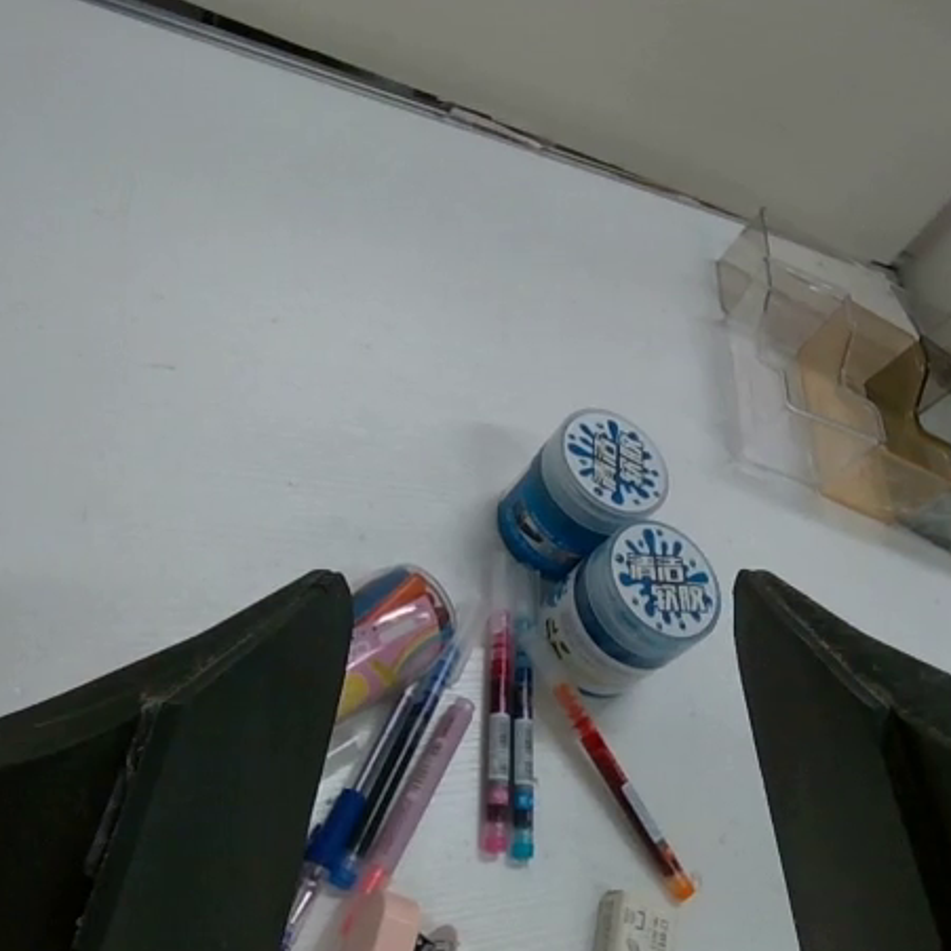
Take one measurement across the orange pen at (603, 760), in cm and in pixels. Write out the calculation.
Actual size: about 11.2 cm
Opposite edges: (557, 685), (688, 899)
Size in pixels = sqrt((688 - 557)^2 + (899 - 685)^2) = 251 px
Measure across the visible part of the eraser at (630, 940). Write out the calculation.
Actual size: about 3.4 cm
Opposite edges: (593, 940), (673, 940)
Size in pixels = 673 - 593 = 80 px
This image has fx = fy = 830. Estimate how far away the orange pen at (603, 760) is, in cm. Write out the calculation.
Distance = focal length * actual size / size in pixels = 830 * 11.2 / 251 = 37.0 cm
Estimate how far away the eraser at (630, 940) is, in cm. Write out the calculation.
Distance = focal length * actual size / size in pixels = 830 * 3.4 / 80 = 35.3 cm
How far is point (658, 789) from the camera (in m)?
0.40
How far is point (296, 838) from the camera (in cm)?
12.0
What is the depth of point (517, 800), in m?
0.35
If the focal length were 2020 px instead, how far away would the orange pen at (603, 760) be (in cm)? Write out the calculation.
Distance = focal length * actual size / size in pixels = 2020 * 11.2 / 251 = 90.1 cm
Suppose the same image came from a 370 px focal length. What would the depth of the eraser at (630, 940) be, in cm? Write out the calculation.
Distance = focal length * actual size / size in pixels = 370 * 3.4 / 80 = 15.7 cm
